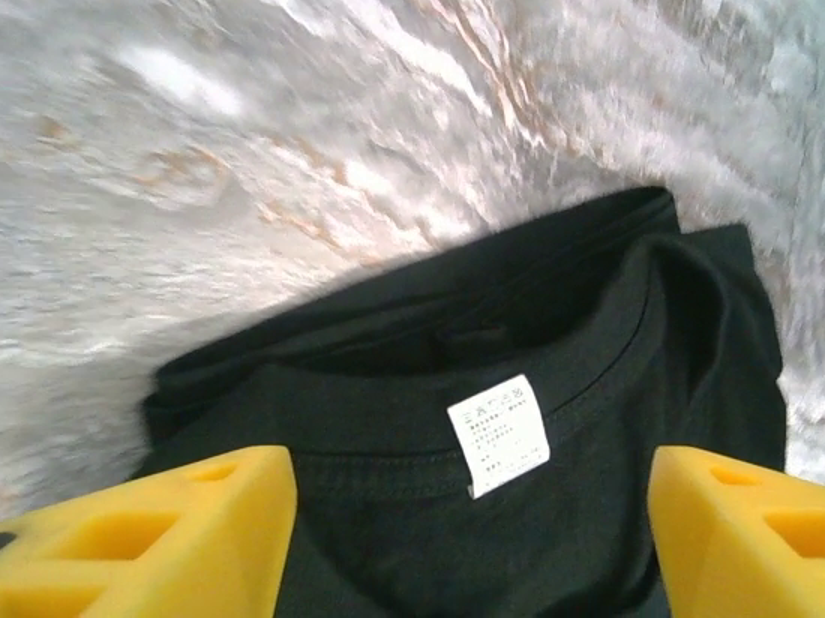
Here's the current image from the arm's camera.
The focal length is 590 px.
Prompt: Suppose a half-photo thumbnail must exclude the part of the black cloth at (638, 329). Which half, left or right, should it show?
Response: left

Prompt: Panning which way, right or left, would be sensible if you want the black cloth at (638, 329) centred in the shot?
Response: right

